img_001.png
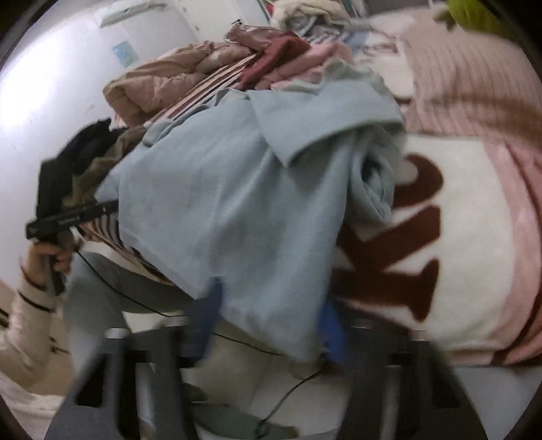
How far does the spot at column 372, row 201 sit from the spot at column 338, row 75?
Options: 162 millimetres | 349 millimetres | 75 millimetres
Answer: 162 millimetres
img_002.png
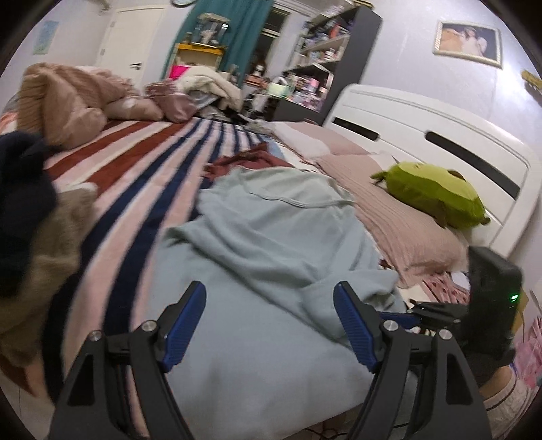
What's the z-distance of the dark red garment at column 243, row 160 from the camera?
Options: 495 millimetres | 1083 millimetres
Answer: 495 millimetres
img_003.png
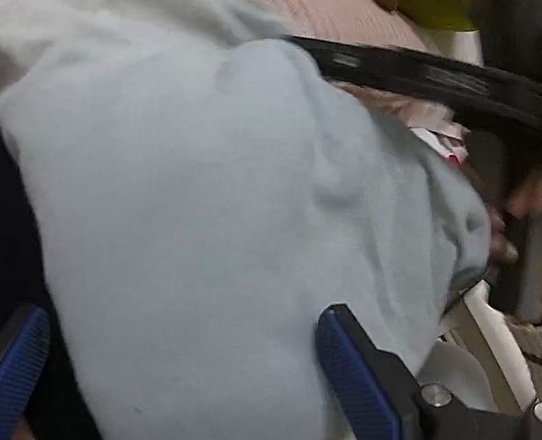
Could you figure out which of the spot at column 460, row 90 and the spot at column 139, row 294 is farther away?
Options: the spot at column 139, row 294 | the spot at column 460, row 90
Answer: the spot at column 460, row 90
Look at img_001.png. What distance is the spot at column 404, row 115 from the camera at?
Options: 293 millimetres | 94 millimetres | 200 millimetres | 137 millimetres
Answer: 137 millimetres
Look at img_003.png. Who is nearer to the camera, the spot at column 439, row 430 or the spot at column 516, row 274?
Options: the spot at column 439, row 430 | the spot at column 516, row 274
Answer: the spot at column 439, row 430
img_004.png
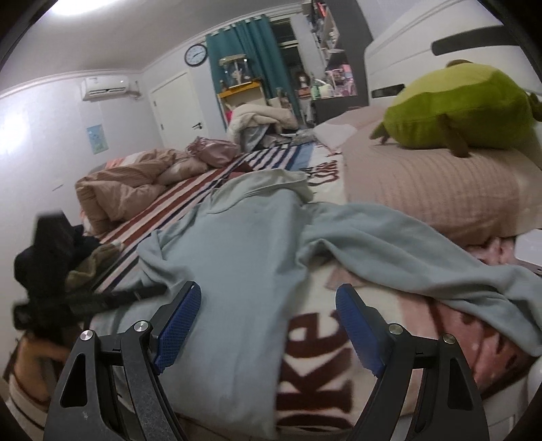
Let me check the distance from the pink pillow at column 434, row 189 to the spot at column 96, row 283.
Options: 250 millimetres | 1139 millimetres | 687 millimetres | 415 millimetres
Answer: 687 millimetres
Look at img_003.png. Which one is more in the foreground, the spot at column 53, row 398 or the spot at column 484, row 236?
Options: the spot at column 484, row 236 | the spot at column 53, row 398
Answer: the spot at column 53, row 398
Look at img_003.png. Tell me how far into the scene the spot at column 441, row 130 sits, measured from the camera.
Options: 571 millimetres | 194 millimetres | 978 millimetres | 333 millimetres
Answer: 571 millimetres
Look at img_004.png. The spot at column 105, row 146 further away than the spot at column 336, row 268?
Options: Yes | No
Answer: Yes
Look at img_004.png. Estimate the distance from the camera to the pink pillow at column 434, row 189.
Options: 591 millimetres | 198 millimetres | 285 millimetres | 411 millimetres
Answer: 198 millimetres
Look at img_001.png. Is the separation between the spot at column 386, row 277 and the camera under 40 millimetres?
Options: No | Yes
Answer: No
